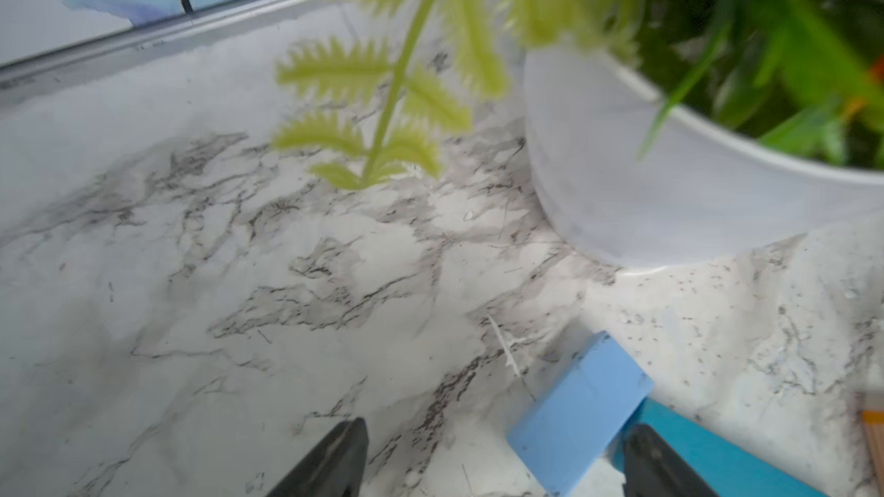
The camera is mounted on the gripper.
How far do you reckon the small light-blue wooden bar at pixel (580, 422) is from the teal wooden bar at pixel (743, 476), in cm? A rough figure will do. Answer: 7 cm
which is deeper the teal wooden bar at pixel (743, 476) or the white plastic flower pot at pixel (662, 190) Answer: the teal wooden bar
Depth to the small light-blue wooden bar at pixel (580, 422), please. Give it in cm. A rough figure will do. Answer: 14 cm
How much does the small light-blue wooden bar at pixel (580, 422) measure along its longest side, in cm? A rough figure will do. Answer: 6 cm
